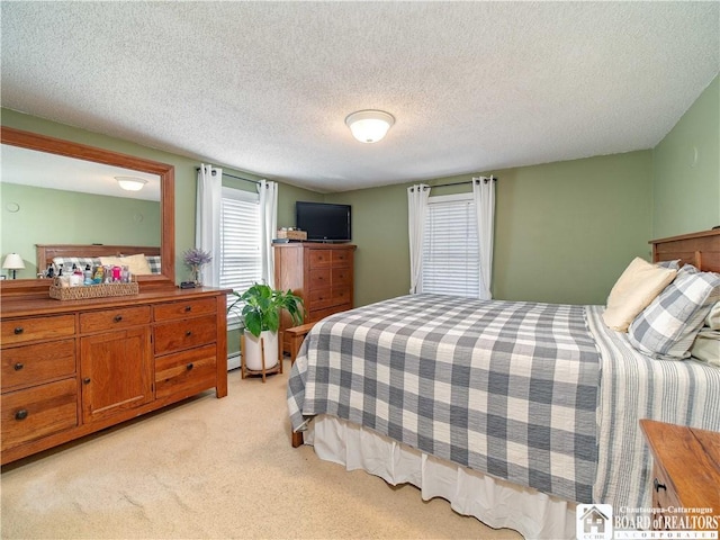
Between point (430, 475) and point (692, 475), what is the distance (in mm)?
1210

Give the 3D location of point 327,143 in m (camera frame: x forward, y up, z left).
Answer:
(2.86, 1.17, 0.30)

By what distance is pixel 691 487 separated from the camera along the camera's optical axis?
68cm

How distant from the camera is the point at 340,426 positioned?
1.97 m

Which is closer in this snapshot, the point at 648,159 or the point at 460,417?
the point at 460,417

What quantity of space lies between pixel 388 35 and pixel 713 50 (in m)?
1.65

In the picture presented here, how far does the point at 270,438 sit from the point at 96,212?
7.70 ft

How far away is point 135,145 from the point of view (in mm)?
2875

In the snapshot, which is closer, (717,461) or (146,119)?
(717,461)

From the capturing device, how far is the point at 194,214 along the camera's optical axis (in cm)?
335

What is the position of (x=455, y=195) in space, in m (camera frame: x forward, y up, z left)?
(4.00, 0.97, -1.23)

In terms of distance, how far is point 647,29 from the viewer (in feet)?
4.66

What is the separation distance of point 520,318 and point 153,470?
8.49ft

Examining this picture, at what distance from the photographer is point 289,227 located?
442cm

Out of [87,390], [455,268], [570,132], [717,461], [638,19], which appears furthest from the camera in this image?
[455,268]

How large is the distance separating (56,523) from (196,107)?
98.5 inches

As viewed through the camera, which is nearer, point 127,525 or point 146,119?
point 127,525

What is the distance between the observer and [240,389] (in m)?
3.09

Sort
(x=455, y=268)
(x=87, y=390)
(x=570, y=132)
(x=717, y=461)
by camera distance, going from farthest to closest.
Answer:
1. (x=455, y=268)
2. (x=570, y=132)
3. (x=87, y=390)
4. (x=717, y=461)

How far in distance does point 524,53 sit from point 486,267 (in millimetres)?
2491

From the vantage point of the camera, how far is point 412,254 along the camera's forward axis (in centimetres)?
423

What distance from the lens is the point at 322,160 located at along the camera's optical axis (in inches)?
132

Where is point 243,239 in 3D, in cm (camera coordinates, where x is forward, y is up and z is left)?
(386, 39, 145)
